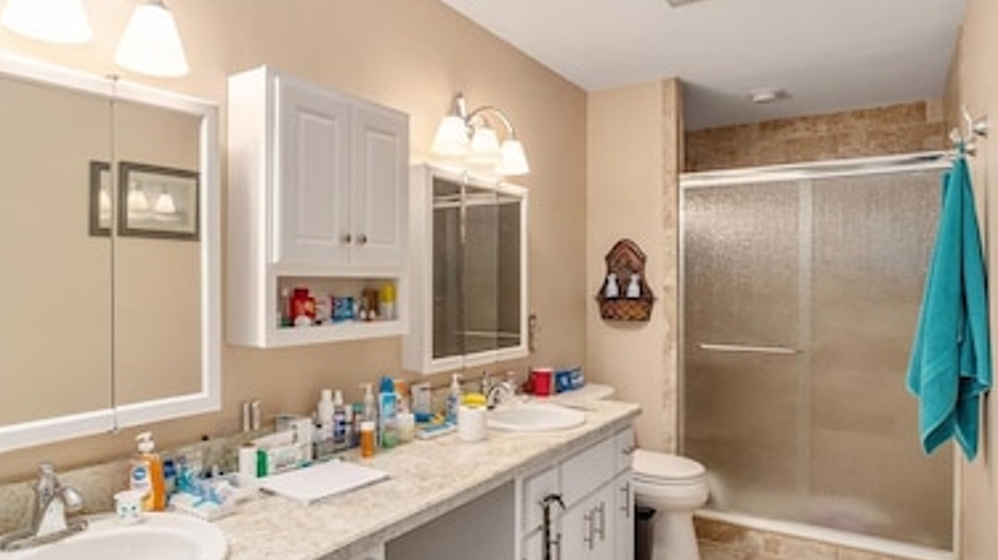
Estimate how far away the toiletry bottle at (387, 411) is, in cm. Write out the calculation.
Opposite edges: (387, 375), (389, 447)
Real size ~ 23.5 cm
Size in the image = sqrt((389 - 387)**2 + (447 - 375)**2) = 72 px
Focal length ~ 680 px
Distance = focal length * real size / size in the image = 680 * 23.5 / 72 = 221.9 cm
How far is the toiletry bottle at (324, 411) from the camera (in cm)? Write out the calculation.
Opposite edges: (324, 388), (324, 441)
Real size ~ 15.5 cm
Size in the image = 441 - 388 = 53 px
Distance = focal length * real size / size in the image = 680 * 15.5 / 53 = 198.9 cm
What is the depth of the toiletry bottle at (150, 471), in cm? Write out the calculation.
Opposite edges: (141, 431), (153, 512)
Real size ~ 18.3 cm
Size in the image = sqrt((153 - 141)**2 + (512 - 431)**2) = 82 px
Distance = focal length * real size / size in the image = 680 * 18.3 / 82 = 151.8 cm
